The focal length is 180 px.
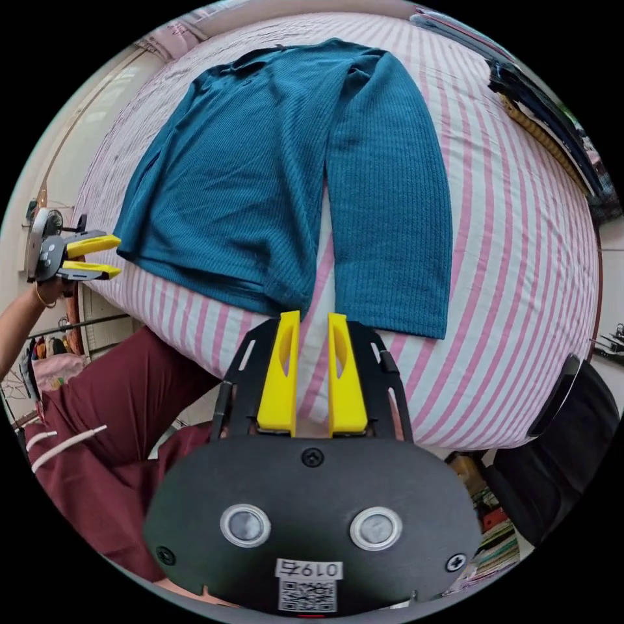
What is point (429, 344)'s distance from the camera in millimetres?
165

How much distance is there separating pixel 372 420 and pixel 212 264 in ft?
0.732

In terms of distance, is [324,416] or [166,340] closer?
[324,416]

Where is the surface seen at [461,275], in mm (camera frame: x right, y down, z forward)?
(159, -42, 151)

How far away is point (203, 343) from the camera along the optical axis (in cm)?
21.8

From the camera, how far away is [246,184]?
182 millimetres

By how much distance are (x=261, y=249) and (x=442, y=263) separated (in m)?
0.193

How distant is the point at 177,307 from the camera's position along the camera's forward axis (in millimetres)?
224

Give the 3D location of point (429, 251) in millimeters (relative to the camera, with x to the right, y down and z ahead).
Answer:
(120, -64, 155)

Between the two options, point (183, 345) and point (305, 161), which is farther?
point (183, 345)

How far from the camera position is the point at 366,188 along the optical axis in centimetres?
16.1

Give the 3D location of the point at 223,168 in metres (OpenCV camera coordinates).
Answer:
(-0.116, -0.197, 0.180)

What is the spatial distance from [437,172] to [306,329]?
231mm

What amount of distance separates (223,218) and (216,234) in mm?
22

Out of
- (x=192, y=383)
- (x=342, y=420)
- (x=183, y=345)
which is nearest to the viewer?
(x=342, y=420)

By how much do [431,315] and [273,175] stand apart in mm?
228

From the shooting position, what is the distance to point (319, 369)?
192 millimetres

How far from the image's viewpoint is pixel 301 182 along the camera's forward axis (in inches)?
6.74

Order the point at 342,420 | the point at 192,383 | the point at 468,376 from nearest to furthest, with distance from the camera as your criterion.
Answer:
the point at 342,420, the point at 468,376, the point at 192,383

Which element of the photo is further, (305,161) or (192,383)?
(192,383)

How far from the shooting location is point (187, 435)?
0.795 ft

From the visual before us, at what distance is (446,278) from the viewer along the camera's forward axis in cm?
15.1

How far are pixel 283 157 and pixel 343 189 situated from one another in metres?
0.078
